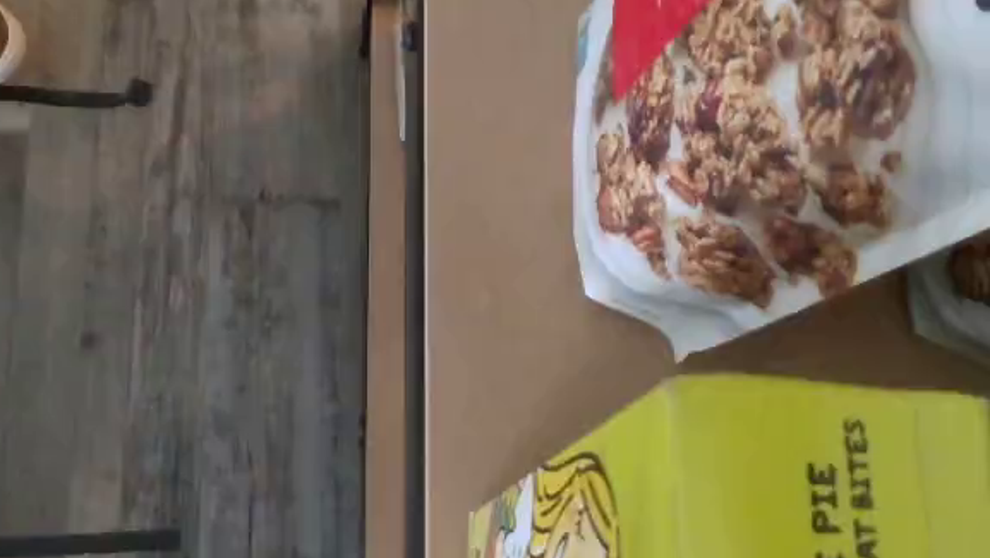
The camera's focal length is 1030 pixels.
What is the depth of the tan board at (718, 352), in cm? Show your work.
Actual span: about 15.8 cm
Opposite edges: (428, 353), (948, 352)
Span in pixels = sqrt((948 - 428)^2 + (353 - 352)^2) = 520 px
Depth = focal length * actual span / span in pixels = 1030 * 15.8 / 520 = 31.3 cm
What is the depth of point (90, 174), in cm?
106.4
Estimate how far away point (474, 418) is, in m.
0.296
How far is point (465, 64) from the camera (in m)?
0.326
